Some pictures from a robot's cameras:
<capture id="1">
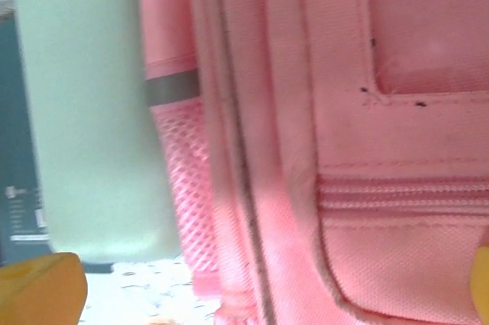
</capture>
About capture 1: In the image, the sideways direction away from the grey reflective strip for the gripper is right.
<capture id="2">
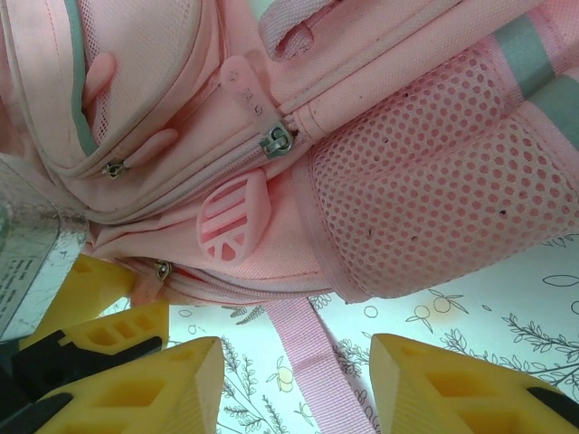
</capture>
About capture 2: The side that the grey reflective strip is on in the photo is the right.
